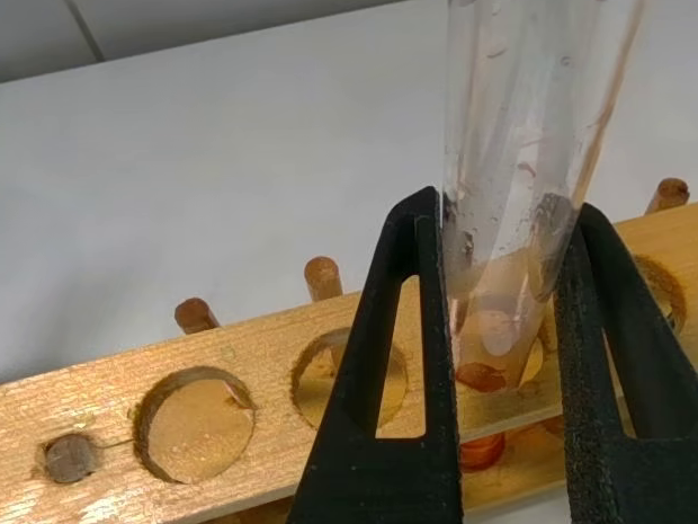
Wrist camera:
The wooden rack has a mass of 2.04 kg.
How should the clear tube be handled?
Grip it gently and keep it upright, since it may be fragile.

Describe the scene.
A black two-fingered gripper holds a clear tube over a wooden rack with round holes and short pegs. The rack sits on a plain pale surface, with a seam visible in the grey area at the top left.

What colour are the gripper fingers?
The gripper fingers are black.

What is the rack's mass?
2.04 kg

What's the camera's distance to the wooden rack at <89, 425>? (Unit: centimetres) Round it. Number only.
14

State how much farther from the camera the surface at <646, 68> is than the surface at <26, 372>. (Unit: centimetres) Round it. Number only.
4

